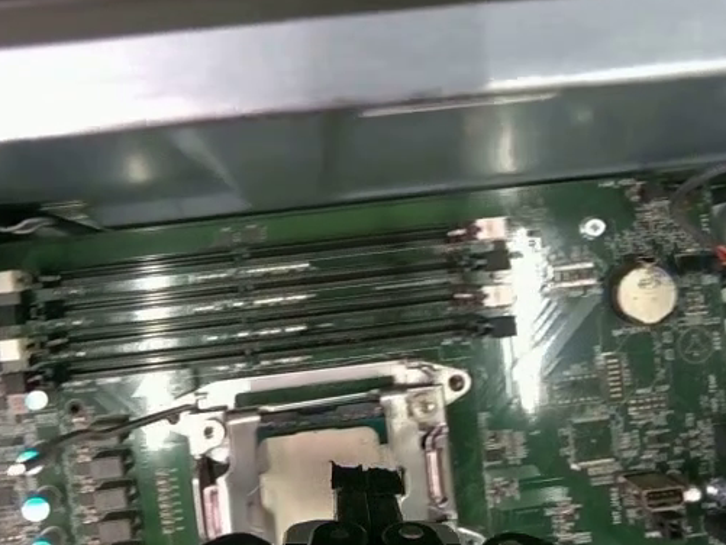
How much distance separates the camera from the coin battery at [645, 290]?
Approximately 0.196 m.
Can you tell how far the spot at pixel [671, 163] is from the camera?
Roughly 0.186 m.
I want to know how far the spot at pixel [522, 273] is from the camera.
0.198 m from the camera.
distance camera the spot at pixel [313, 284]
I'd estimate 0.190 m.
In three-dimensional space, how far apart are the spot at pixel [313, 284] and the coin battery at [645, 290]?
Looks like 0.111 m.
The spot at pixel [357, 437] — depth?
That's 0.185 m.
